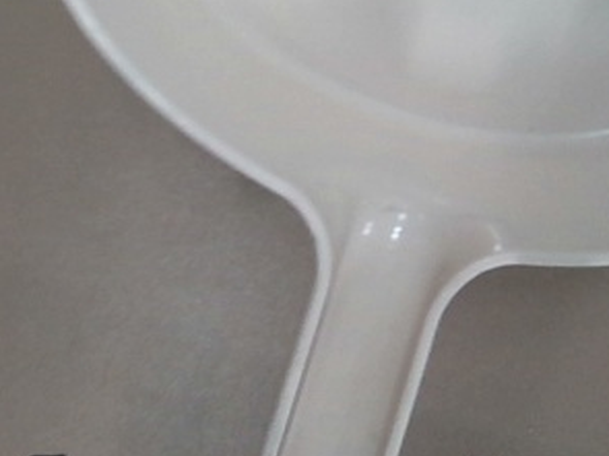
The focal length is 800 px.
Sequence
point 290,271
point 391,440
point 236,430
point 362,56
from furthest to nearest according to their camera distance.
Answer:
1. point 236,430
2. point 290,271
3. point 362,56
4. point 391,440

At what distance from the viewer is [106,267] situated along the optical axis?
25.6 cm

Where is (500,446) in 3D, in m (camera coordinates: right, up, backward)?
(0.065, -0.072, -0.265)

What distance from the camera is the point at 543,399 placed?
0.843 feet

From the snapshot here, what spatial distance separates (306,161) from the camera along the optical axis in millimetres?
202

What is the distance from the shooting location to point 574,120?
221 millimetres

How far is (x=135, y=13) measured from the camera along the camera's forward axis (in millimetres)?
191

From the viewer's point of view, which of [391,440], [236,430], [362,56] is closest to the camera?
[391,440]

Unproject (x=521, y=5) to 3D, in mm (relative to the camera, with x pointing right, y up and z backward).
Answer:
(58, 60, -213)

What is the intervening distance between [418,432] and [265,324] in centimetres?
6.3

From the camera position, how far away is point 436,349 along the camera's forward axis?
255 millimetres

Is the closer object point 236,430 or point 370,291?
point 370,291

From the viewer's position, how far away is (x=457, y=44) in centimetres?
21.7

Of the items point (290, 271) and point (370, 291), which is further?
point (290, 271)

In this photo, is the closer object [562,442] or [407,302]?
[407,302]

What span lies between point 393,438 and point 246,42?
0.113 metres

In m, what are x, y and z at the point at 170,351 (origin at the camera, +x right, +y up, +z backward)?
(-0.044, -0.041, -0.264)

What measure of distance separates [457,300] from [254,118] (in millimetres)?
90

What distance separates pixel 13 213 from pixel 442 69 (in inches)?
5.51

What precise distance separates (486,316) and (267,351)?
2.78 inches

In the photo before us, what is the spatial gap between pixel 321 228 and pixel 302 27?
0.062 metres

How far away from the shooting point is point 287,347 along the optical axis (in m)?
0.259

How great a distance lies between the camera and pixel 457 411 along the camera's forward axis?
262 millimetres
